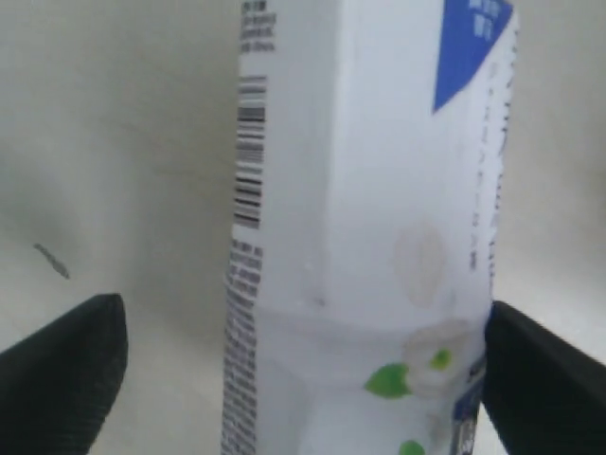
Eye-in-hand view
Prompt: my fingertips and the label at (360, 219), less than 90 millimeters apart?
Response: Yes

